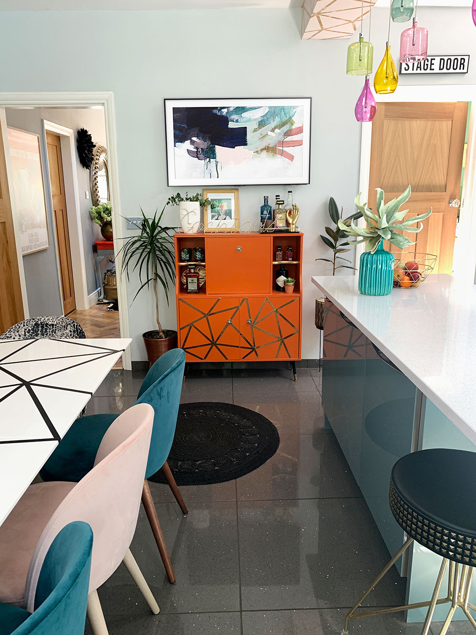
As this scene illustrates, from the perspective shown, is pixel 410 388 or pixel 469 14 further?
pixel 469 14

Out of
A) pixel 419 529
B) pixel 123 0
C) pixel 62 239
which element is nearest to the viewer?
pixel 419 529

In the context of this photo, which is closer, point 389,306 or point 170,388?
point 170,388

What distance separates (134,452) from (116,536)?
226mm

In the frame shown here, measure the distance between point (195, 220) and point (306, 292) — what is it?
1.15 metres

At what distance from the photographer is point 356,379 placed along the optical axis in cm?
234

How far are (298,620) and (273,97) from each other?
3565 millimetres

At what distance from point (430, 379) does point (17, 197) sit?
4.34m

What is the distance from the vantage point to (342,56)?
3.89m

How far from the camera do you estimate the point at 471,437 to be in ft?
3.64

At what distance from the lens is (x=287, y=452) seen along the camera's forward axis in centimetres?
292

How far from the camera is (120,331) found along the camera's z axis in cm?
446

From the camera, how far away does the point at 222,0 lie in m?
3.62

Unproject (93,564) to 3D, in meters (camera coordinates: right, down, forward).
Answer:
(-0.35, 0.60, 1.20)

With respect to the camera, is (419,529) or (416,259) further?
(416,259)

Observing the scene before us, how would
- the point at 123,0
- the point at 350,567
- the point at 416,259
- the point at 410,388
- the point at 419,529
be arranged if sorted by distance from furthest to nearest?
the point at 416,259, the point at 123,0, the point at 350,567, the point at 410,388, the point at 419,529

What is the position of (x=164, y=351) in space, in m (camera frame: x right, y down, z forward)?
(-0.61, 0.28, 4.09)

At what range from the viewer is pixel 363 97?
2480 mm

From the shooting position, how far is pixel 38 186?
5.21 m

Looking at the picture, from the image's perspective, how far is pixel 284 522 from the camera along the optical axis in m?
2.31

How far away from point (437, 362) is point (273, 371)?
2792 mm

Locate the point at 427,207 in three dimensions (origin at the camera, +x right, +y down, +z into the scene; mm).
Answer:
(1644, -958, 4293)

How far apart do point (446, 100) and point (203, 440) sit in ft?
10.9
